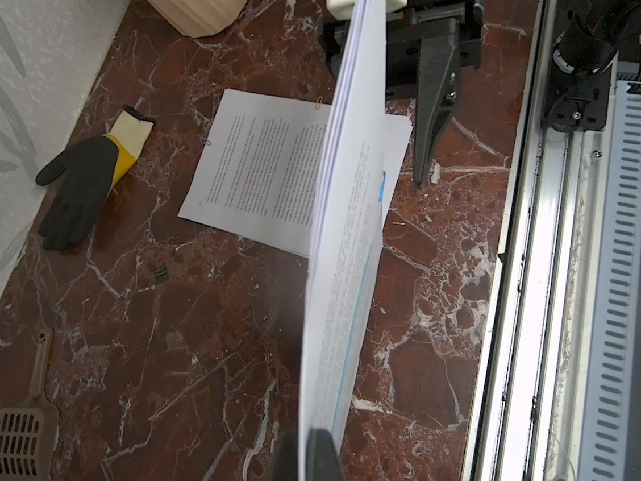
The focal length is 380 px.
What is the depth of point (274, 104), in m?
0.60
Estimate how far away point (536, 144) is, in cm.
49.2
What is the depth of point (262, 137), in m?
0.58
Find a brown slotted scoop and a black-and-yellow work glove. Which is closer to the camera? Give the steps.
Brown slotted scoop: pixel (26, 423), depth: about 51.7 cm
Black-and-yellow work glove: pixel (94, 162), depth: about 60.4 cm
Depths: 51.7 < 60.4
Closer to the camera: brown slotted scoop
